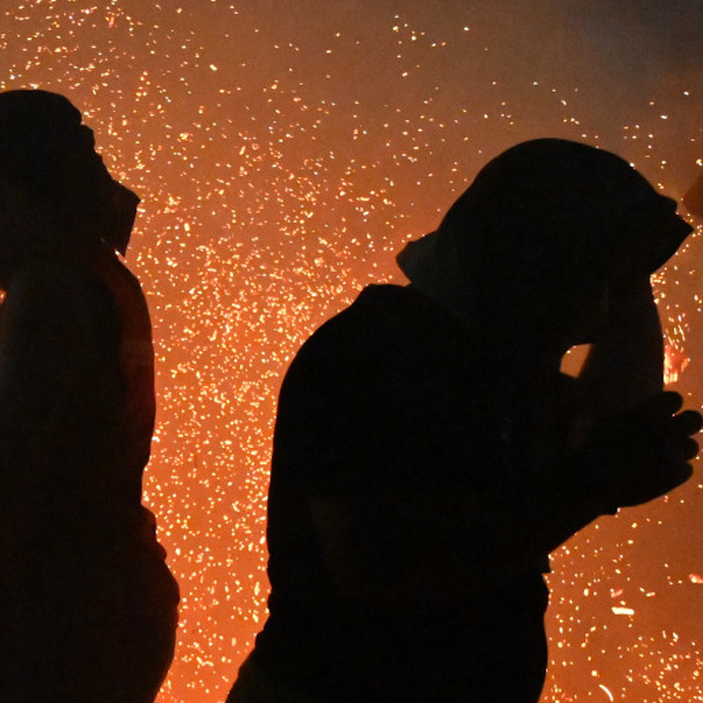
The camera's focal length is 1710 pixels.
From one end to the other, the head wrap at pixel (545, 225) is roughly 32cm.
